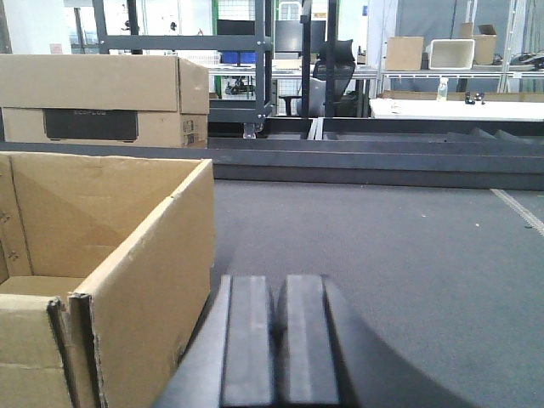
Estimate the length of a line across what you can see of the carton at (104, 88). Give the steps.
Physical span ≈ 21.6 cm
Edges: (104, 55), (104, 144)
Apparent span = 144 - 55 = 89 px
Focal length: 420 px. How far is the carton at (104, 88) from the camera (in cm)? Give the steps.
Distance = focal length · physical span / apparent span = 420 · 21.6 / 89 = 101.9 cm
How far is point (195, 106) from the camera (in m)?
1.123
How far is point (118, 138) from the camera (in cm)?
106.5
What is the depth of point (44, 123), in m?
1.074
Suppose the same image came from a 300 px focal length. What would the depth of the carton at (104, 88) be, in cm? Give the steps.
Distance = focal length · physical span / apparent span = 300 · 21.6 / 89 = 72.8 cm
